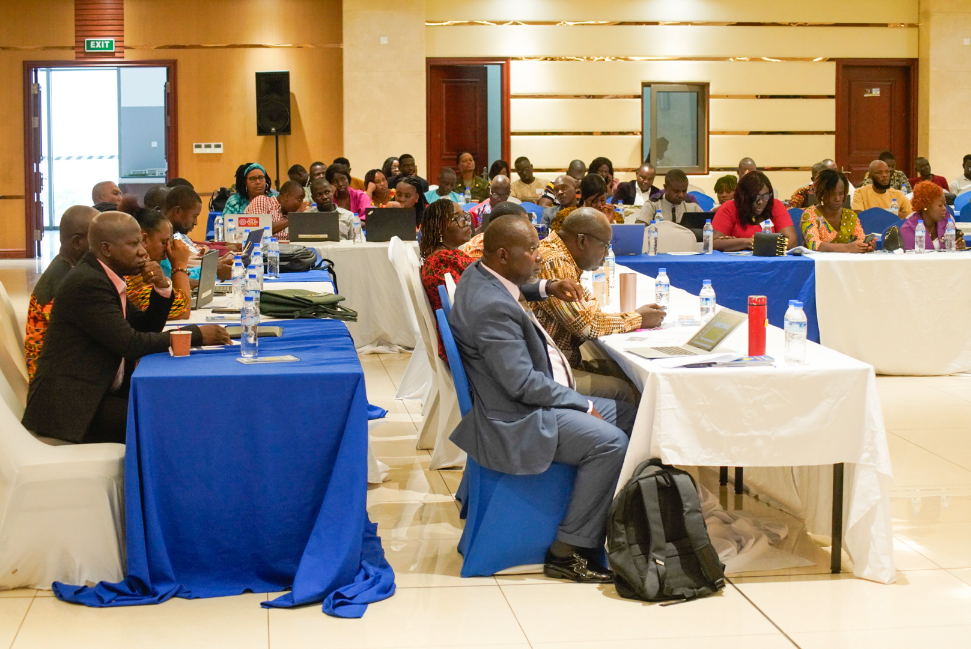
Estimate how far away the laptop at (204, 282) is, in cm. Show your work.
Endpoints: (212, 249), (202, 306)
Real size ≈ 24.7 cm
Size in pixels = √((212 - 202)² + (306 - 249)²) = 58 px
Focal length ≈ 1020 px
Distance = focal length · real size / size in pixels = 1020 · 24.7 / 58 = 434.4 cm
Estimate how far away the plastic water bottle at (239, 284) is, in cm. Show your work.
Endpoints: (238, 254), (238, 308)
Real size ≈ 23.5 cm
Size in pixels = 308 - 254 = 54 px
Distance = focal length · real size / size in pixels = 1020 · 23.5 / 54 = 443.9 cm
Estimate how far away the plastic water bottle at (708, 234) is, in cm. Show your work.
Endpoints: (708, 218), (708, 253)
Real size ≈ 22.1 cm
Size in pixels = 253 - 218 = 35 px
Distance = focal length · real size / size in pixels = 1020 · 22.1 / 35 = 644.1 cm
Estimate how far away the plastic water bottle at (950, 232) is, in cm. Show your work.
Endpoints: (950, 217), (949, 252)
Real size ≈ 22.0 cm
Size in pixels = √((950 - 949)² + (252 - 217)²) = 35 px
Distance = focal length · real size / size in pixels = 1020 · 22.0 / 35 = 641.1 cm
